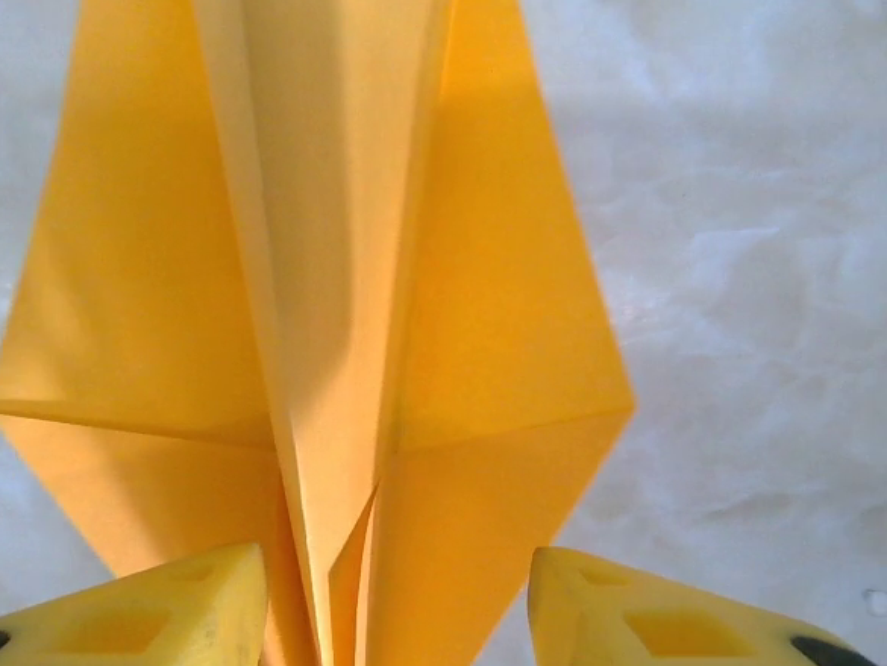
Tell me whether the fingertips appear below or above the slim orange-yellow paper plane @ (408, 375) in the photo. below
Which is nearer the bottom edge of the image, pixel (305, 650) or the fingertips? pixel (305, 650)
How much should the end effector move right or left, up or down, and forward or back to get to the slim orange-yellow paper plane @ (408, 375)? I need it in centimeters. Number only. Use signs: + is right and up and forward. +0.2, +1.7, +3.6
